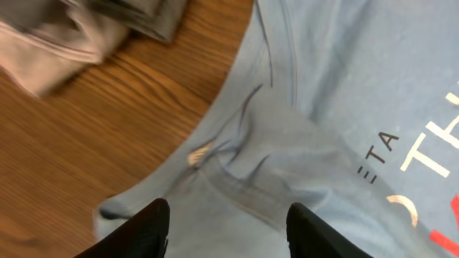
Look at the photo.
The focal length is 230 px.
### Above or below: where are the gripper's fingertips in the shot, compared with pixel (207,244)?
above

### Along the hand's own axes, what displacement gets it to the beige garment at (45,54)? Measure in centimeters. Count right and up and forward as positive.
[-12.7, 4.9, 9.4]

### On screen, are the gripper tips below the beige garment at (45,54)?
yes

